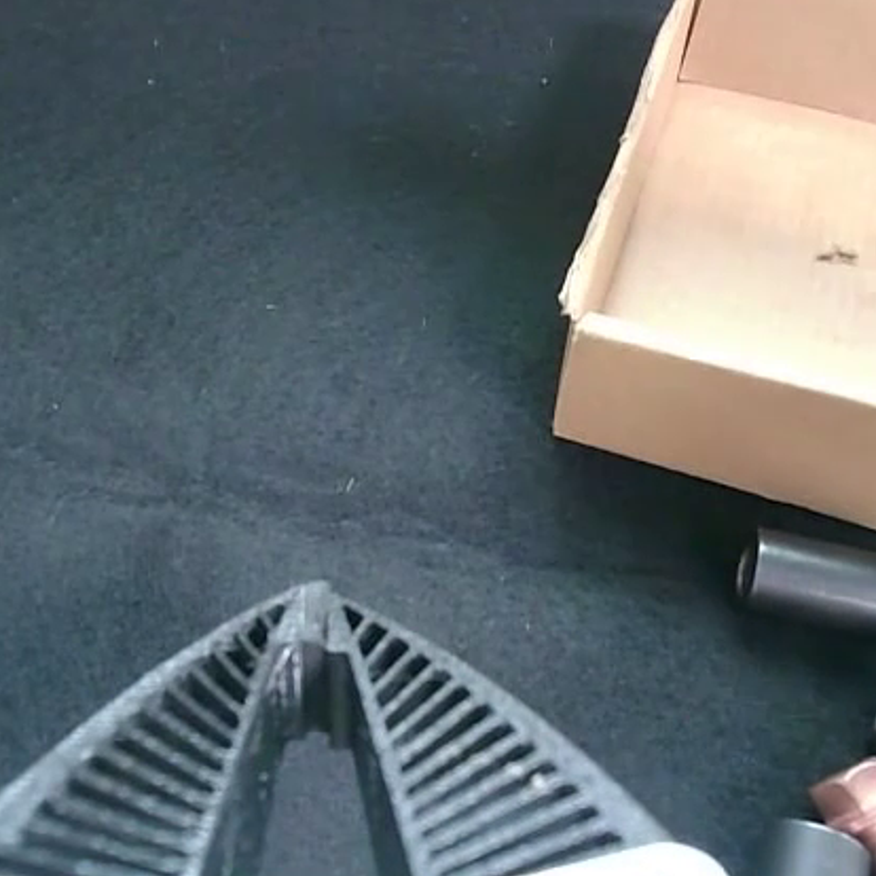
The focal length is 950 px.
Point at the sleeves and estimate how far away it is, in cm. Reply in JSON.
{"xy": [830, 582], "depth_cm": 19.0}
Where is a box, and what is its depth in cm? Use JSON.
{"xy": [737, 396], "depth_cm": 19.3}
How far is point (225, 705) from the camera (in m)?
0.104
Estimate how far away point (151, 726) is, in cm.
9.9
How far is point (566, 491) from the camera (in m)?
0.213
